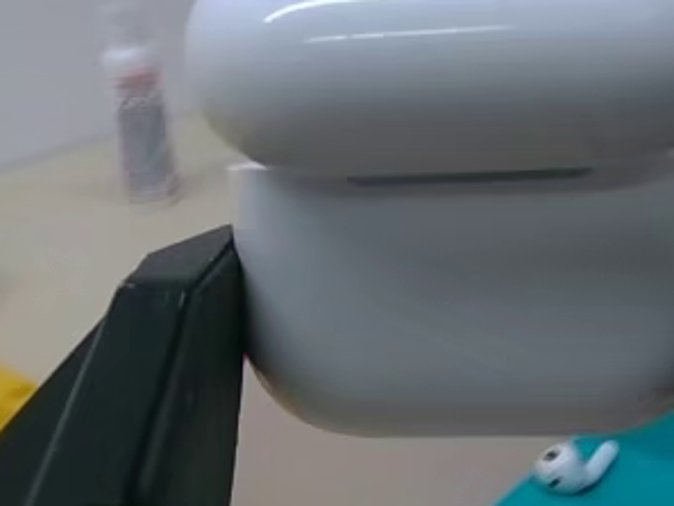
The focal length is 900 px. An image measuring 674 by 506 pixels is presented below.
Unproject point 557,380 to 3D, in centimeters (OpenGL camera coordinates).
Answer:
(2.2, -1.3, -8.8)

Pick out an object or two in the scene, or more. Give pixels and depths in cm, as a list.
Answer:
- white case (475, 173): 8.2 cm

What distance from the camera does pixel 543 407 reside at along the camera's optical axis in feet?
0.293

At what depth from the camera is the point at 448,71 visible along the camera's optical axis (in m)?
0.072

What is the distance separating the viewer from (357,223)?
0.086 meters

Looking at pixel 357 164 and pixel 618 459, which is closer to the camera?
pixel 357 164

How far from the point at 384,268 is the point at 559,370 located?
20 mm

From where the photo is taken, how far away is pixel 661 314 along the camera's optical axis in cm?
8.5

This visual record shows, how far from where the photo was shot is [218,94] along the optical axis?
78mm

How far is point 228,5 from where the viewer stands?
0.076 m

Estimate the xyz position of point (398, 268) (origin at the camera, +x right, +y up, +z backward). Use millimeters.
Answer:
(6, -2, -87)

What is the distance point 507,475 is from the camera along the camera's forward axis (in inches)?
11.59

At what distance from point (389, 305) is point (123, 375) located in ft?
0.093

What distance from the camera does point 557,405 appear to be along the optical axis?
89 millimetres

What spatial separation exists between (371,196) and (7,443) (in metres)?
0.038

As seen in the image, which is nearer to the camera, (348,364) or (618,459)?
(348,364)

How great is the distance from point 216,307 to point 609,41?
43 mm

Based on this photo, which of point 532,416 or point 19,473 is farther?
point 532,416
